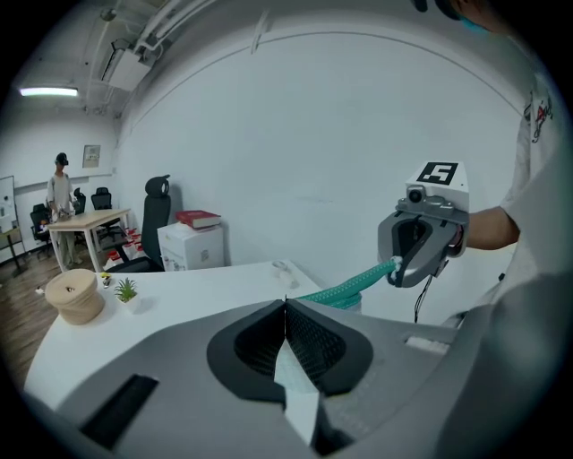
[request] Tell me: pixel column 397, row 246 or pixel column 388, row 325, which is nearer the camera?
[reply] Pixel column 388, row 325
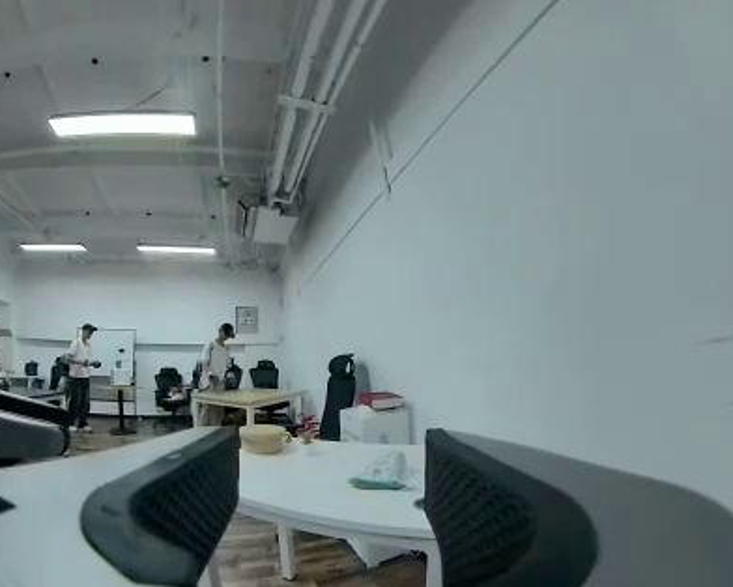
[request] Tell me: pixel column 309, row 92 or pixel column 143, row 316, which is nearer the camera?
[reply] Pixel column 309, row 92
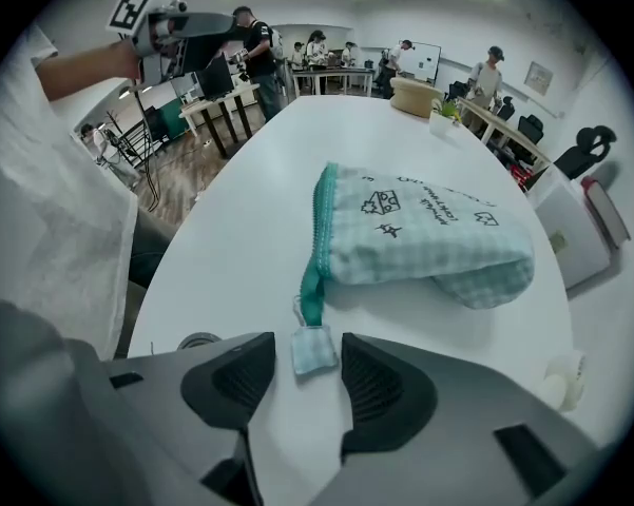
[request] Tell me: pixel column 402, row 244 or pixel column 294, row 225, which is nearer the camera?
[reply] Pixel column 402, row 244
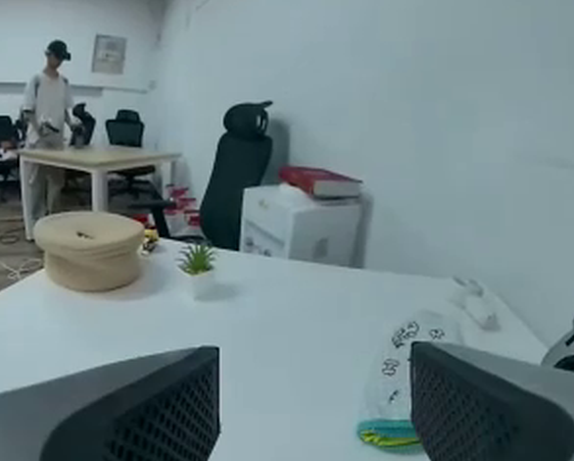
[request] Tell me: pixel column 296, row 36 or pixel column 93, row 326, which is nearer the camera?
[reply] Pixel column 93, row 326
